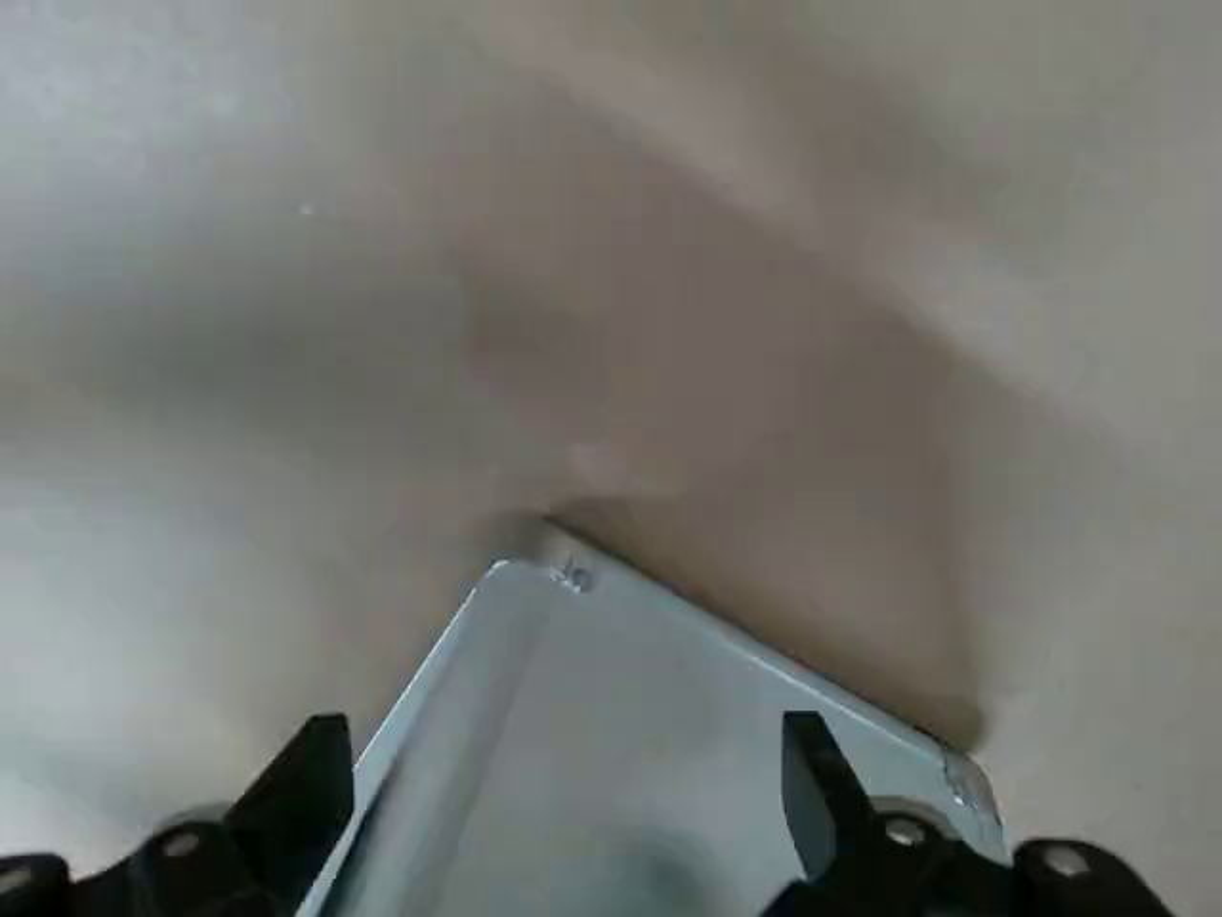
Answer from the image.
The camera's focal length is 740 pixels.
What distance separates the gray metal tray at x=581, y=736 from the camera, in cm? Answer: Approximately 16.0 cm
